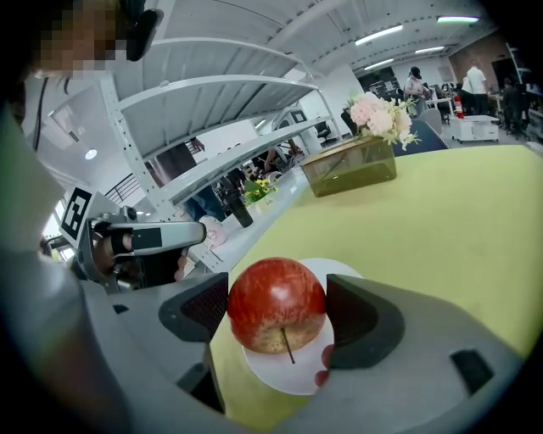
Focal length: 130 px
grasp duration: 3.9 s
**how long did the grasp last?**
3.9 s

**Measured from the camera, is the spot at pixel <245, 297> farther than the spot at pixel <353, 237>? Write 1 for yes and 0 for no.**
0

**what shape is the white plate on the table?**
the plate is round.

**Between the apple at <277, 305> and the spot at pixel <354, 190>, which is further from where the shot was taken? Reply in plain English.**
It would be the spot at pixel <354, 190>.

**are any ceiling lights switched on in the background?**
yes, some of the ceiling lights are on.

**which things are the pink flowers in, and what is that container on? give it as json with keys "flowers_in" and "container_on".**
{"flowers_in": "rectangular planter box", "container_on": "yellow-green table"}

**Does the spot at pixel <378, 203> appear closer to the camera than the spot at pixel <240, 147> in this picture? Write 1 for yes and 0 for no.**
1

